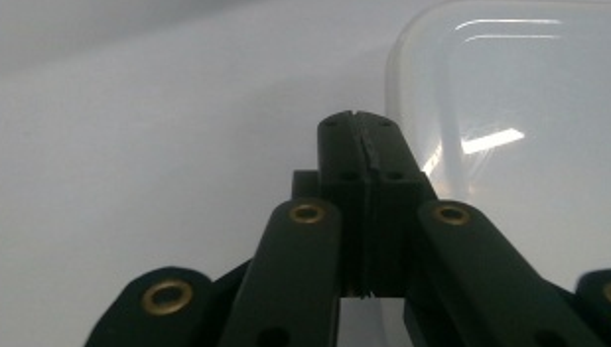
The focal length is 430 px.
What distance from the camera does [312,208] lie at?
0.268 feet

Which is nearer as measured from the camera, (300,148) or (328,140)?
(328,140)

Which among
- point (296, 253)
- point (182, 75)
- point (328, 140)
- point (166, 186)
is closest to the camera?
point (296, 253)

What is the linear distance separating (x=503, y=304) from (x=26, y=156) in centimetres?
17.6

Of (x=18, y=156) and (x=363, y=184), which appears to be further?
(x=18, y=156)

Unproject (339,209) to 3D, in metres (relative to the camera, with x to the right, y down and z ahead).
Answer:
(0.006, 0.007, 0.079)

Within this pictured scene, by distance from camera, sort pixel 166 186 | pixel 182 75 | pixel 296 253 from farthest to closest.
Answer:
1. pixel 182 75
2. pixel 166 186
3. pixel 296 253

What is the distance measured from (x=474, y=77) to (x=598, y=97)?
58 mm

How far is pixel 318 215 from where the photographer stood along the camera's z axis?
3.13 inches

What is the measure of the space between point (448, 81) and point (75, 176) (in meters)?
0.152

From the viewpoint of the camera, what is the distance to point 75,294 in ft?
0.481

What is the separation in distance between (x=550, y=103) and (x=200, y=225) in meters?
0.152

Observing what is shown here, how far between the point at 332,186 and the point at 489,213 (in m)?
0.101

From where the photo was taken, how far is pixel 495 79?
17.7 cm

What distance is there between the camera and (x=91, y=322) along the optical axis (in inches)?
5.62

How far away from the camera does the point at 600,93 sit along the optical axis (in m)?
0.182

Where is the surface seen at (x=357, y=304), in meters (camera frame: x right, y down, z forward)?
(0.017, 0.042, 0.138)

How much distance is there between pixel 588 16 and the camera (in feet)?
0.615

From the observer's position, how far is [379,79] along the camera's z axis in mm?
188

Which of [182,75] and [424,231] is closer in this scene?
[424,231]

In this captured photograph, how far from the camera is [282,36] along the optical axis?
19.8cm

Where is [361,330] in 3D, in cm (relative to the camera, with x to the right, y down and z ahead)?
(1.8, 4.9, 13.5)
